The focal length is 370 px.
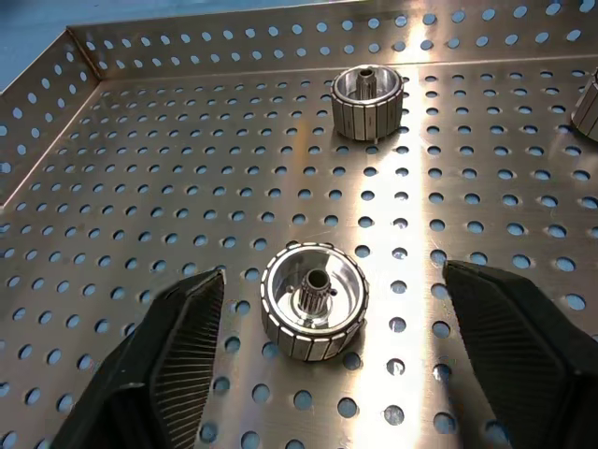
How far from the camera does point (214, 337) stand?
0.094 metres

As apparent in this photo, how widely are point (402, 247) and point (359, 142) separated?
7.0cm

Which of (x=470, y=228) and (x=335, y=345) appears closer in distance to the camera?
(x=335, y=345)

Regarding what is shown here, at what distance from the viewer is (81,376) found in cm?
14.6

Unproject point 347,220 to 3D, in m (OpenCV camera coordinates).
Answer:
(0.022, -0.003, 0.168)

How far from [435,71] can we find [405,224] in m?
0.118

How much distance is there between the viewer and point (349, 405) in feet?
0.404

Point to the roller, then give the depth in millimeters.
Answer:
(312, 300), 124 millimeters

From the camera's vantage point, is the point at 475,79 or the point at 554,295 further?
the point at 475,79

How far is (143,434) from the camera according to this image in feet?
0.204

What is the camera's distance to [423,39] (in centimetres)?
21.9

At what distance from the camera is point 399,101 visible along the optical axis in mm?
183

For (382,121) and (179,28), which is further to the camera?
(179,28)

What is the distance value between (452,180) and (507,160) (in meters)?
0.029

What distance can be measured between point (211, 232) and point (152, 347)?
0.113 metres

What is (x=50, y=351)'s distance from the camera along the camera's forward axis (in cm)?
15.4

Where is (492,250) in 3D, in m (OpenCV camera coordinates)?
(0.078, 0.009, 0.146)

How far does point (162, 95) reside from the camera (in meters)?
0.258
